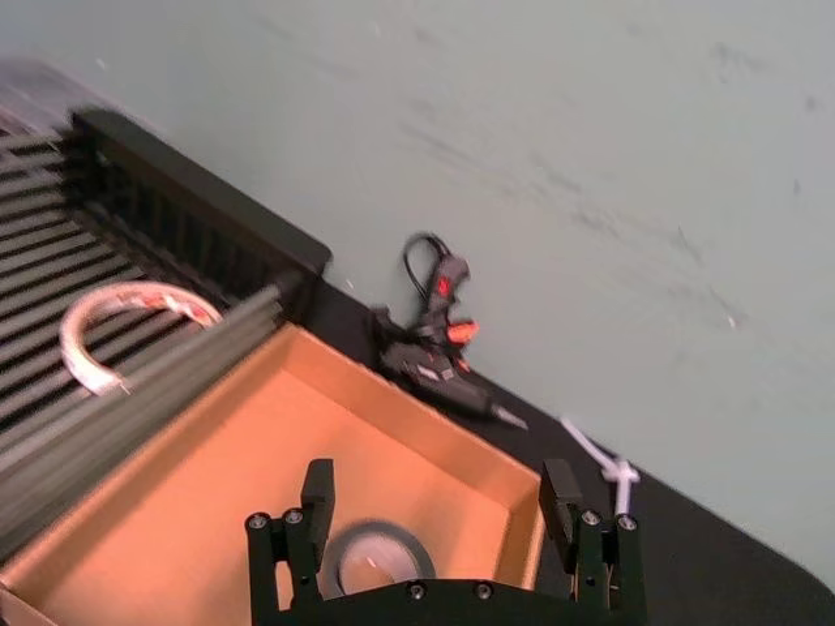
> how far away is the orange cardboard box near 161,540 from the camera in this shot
Depth: 10.0 in.
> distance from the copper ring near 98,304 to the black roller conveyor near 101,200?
They're about 4.6 in apart.
